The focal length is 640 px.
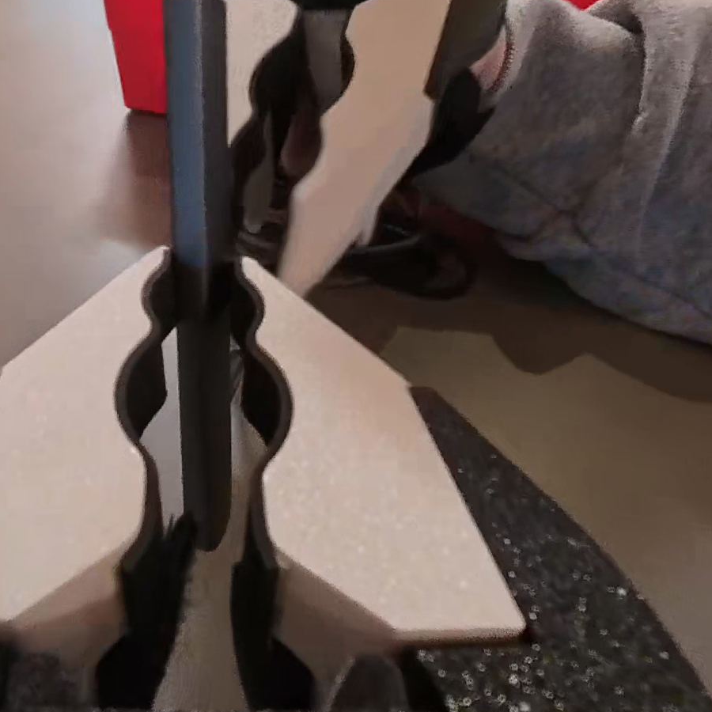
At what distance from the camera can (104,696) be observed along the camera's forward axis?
0.155 m

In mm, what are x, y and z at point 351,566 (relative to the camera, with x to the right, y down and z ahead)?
(-2, 23, 72)

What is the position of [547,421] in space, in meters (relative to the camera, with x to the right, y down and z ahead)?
(0.063, 0.022, 0.253)

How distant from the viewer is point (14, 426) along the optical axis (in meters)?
0.078

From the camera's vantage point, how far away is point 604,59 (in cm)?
25.9

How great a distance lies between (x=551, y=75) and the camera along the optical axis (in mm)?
258

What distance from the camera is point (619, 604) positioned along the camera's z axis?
0.076 metres

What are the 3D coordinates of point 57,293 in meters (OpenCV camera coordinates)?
(-0.131, -0.027, 0.255)

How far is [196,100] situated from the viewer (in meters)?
0.113

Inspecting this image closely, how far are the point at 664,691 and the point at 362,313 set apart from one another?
8.58 inches

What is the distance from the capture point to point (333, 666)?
7.4 centimetres

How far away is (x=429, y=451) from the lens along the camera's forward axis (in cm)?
9.0

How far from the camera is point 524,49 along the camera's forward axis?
10.05 inches
